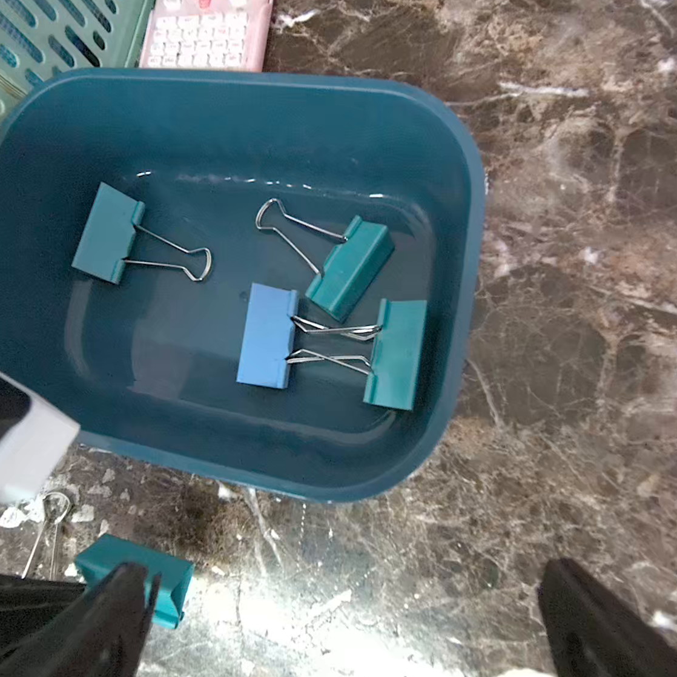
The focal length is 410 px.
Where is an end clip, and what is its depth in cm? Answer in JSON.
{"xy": [396, 355], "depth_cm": 20.1}
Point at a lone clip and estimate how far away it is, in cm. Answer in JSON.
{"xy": [108, 232], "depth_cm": 24.7}
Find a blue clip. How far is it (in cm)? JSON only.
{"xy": [266, 335], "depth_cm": 21.7}
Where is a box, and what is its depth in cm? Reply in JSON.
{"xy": [468, 211], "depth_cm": 16.3}
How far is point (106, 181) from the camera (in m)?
0.257
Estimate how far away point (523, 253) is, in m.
0.218
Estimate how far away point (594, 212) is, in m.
0.215
